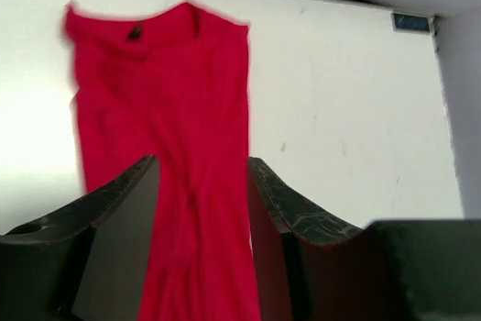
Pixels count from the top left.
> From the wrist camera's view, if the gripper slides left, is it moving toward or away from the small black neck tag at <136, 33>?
toward
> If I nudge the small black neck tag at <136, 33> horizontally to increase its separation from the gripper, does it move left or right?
left
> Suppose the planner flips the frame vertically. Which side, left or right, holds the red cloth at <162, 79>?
left
